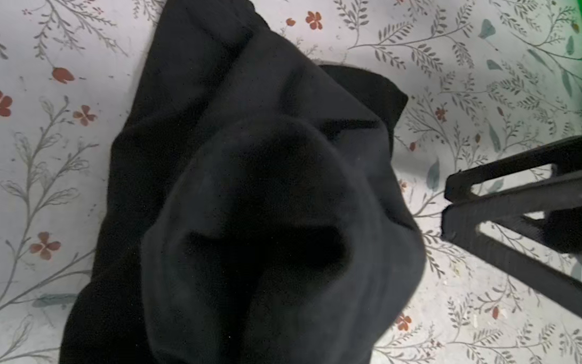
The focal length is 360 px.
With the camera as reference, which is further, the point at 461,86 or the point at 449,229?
the point at 461,86

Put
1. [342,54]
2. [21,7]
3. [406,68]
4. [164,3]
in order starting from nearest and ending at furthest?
1. [21,7]
2. [164,3]
3. [342,54]
4. [406,68]

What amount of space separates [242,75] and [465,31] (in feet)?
0.907

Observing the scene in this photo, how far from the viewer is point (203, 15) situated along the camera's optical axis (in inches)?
10.09

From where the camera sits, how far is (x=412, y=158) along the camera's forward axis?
32.4 cm

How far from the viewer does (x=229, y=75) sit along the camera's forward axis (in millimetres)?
241

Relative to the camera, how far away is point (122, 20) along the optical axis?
0.771 feet

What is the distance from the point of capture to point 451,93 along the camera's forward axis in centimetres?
36.7

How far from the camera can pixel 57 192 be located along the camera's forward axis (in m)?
0.192

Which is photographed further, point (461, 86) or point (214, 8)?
point (461, 86)

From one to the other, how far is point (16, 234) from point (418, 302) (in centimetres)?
27.8

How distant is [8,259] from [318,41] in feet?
0.856

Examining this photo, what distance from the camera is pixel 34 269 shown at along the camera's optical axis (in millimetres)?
178

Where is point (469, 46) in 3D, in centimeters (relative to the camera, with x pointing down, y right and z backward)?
(-12.7, 17.9, -39.6)

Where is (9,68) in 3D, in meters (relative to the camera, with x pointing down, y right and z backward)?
(-0.061, -0.163, -0.197)

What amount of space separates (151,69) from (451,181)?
210mm

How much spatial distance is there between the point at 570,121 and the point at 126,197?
1.590 ft

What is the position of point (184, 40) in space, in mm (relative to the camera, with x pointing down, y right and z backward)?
(-90, -74, -247)

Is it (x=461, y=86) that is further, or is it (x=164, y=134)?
(x=461, y=86)

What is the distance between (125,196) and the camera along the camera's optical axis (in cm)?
20.1

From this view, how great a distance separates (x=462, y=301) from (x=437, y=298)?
1.10 inches

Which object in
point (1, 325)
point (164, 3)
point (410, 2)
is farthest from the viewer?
point (410, 2)

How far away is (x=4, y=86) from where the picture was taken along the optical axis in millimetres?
193
